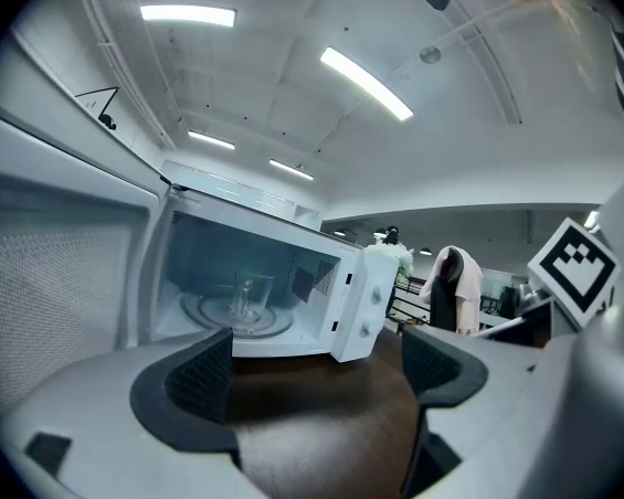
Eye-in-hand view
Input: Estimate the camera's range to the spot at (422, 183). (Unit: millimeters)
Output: 2534 millimeters.
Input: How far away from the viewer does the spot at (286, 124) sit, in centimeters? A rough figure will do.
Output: 347 centimeters.
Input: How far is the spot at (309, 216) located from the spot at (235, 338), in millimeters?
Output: 5465 millimeters.
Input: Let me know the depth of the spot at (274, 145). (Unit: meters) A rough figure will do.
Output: 4.39 meters.
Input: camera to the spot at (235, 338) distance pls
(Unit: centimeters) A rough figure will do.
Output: 25 centimeters.
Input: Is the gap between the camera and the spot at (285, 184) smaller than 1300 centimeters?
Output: Yep.
